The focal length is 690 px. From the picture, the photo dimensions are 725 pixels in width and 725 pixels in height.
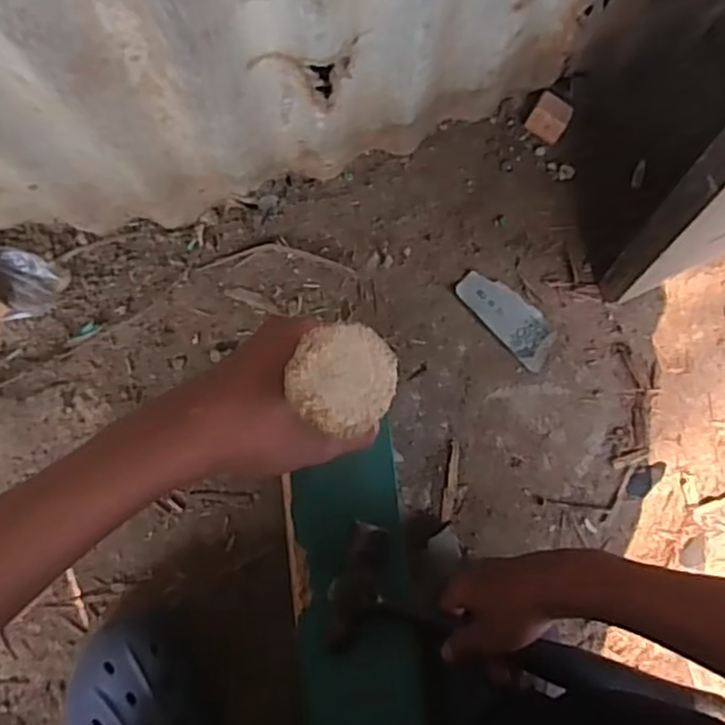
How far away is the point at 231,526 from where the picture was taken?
1.979 ft

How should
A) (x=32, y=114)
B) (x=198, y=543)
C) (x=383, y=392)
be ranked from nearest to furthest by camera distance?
(x=383, y=392) < (x=32, y=114) < (x=198, y=543)

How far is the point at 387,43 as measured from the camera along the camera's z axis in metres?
0.475

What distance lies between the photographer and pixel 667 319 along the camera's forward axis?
2.183 ft

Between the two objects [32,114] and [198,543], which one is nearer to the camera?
[32,114]

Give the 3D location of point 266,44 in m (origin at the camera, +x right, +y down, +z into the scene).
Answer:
(-0.062, -0.206, 0.441)

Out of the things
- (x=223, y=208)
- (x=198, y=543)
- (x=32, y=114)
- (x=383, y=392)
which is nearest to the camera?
(x=383, y=392)

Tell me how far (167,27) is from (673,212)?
14.37 inches

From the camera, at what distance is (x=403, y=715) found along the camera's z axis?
1.678 ft

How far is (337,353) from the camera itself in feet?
0.983

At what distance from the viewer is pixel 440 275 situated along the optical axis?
2.122 feet

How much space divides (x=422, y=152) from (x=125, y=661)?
0.516 metres

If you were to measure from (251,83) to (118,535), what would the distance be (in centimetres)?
38.6

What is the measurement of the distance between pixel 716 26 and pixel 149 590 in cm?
75.1

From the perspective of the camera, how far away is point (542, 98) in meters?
0.659

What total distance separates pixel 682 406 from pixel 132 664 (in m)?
0.533

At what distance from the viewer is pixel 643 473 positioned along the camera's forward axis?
639 mm

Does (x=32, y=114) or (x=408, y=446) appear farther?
(x=408, y=446)

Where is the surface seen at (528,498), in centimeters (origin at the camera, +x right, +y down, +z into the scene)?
(15.2, 12.5, 62.6)

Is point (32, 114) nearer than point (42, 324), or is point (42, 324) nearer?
point (32, 114)

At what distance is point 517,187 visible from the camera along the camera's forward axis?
2.179 feet

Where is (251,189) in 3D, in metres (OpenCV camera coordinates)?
(-0.100, -0.156, 0.617)

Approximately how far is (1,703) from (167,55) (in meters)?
0.525
